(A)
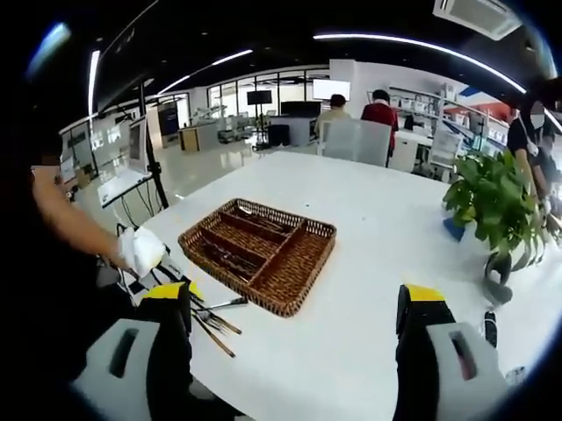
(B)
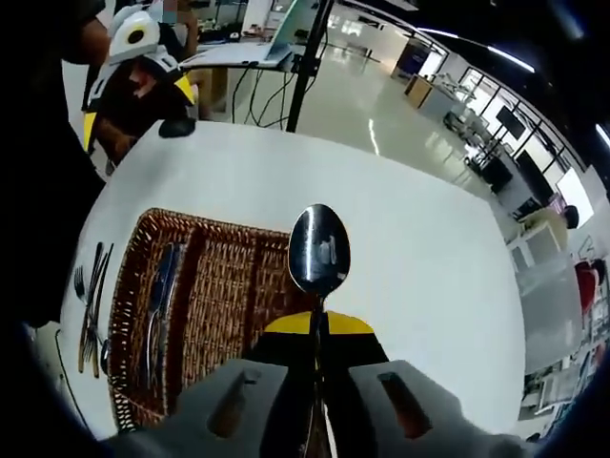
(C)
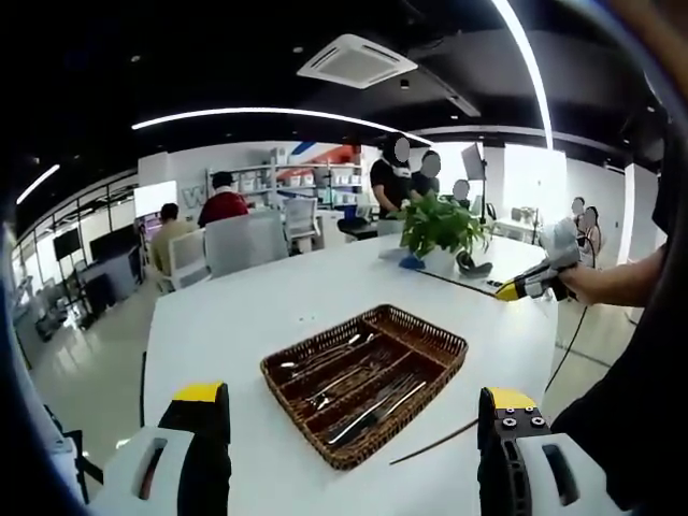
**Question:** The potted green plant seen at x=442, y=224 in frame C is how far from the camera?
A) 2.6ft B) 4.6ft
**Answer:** A

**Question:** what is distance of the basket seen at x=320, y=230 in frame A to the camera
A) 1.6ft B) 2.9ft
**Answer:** A

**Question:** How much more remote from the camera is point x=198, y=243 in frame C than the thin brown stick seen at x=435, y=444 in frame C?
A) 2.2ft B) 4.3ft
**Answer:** B

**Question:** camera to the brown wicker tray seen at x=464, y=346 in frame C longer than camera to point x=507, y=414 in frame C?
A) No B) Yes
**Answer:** B

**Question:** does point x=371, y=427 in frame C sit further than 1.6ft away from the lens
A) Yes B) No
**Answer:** B

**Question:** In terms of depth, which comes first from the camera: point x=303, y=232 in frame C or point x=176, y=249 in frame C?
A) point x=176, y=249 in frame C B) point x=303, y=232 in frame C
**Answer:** A

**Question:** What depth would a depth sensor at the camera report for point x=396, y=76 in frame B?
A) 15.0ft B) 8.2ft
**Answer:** A

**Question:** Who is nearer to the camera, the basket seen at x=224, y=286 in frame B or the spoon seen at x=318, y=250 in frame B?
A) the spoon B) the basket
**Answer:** A

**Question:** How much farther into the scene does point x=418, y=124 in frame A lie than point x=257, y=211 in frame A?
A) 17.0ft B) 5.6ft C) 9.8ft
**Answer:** C

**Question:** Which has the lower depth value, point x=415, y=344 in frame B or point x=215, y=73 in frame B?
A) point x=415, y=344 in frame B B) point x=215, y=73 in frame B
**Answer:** A

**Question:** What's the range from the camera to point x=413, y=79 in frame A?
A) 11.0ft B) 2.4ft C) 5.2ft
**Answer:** A

